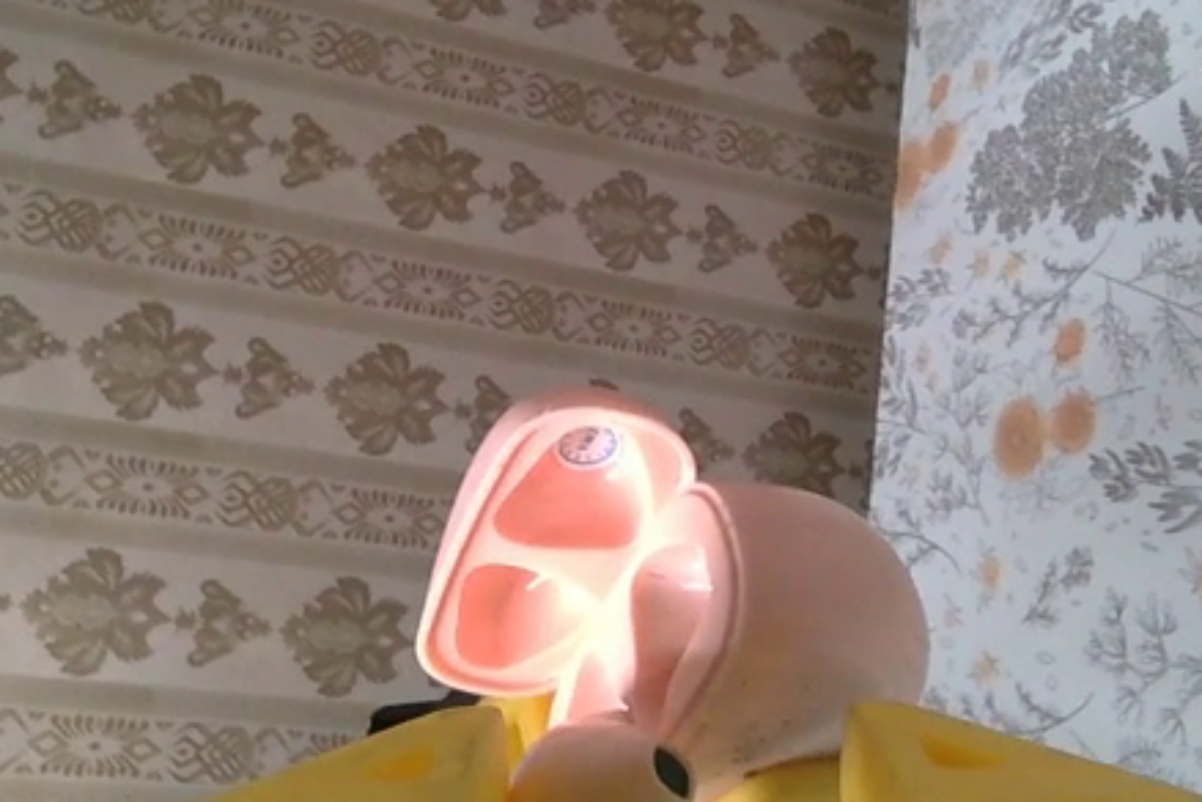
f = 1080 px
Can you tell me whether the case lid or the earbud is smaller in real life? Answer: the earbud
Starting at the earbud in the picture, would you move down or up to reach the case lid? Answer: up
